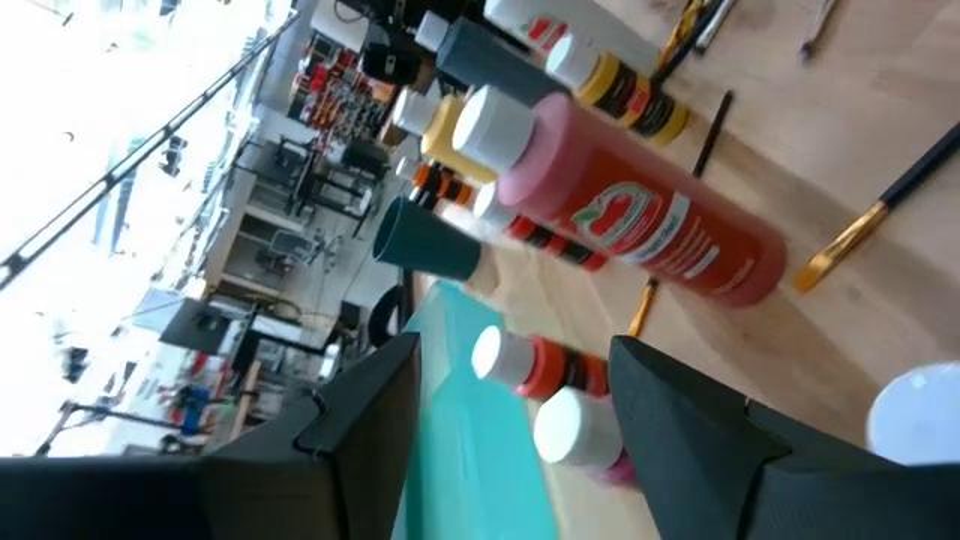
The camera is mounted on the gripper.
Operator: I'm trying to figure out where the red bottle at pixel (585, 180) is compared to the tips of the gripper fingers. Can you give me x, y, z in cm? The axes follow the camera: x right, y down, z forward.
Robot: (2.9, -5.5, 7.5)
